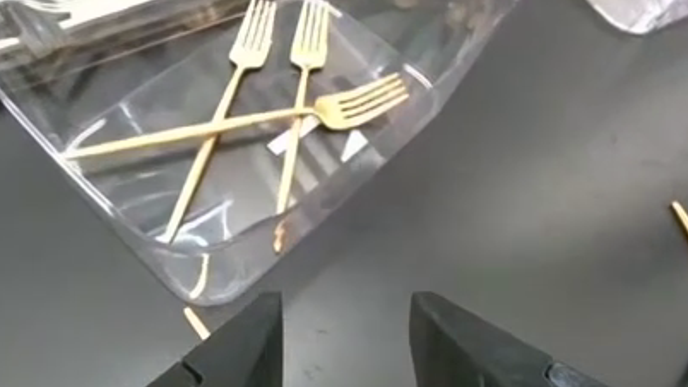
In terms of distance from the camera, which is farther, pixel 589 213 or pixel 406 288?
pixel 589 213

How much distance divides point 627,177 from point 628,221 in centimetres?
3.6

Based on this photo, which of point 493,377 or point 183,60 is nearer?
point 493,377

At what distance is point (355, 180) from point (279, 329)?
0.882 feet

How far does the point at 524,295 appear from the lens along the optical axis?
1.110ft

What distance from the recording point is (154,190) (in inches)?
12.98

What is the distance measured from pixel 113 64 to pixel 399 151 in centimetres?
20.3

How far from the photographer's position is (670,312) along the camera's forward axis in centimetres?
34.8

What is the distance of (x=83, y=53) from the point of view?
0.361m

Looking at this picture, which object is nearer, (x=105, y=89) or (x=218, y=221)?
(x=218, y=221)

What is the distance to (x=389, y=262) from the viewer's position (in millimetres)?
335

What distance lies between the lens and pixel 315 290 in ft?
1.044

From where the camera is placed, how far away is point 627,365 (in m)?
0.327

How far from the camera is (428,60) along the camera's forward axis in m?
0.419

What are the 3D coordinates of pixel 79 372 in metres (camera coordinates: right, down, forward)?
(-0.139, 0.094, 0.275)

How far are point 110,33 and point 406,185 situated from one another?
0.732 feet

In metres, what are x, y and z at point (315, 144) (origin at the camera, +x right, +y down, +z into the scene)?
(-0.019, -0.031, 0.365)
